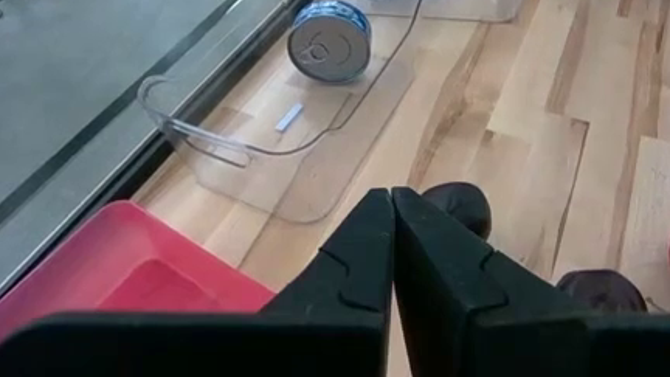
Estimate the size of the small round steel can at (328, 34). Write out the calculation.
Physical size ≈ 8.7 cm
Opposite edges: (328, 0), (328, 83)
Size in the image = 83 - 0 = 83 px
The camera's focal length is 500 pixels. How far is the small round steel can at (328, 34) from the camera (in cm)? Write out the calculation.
Distance from the camera = focal length * physical size / size in the image = 500 * 8.7 / 83 = 52.4 cm
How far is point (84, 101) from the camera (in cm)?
191.4
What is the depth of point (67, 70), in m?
2.064
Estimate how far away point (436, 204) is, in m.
0.368
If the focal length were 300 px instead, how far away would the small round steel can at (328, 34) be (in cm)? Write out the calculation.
Distance from the camera = focal length * physical size / size in the image = 300 * 8.7 / 83 = 31.4 cm
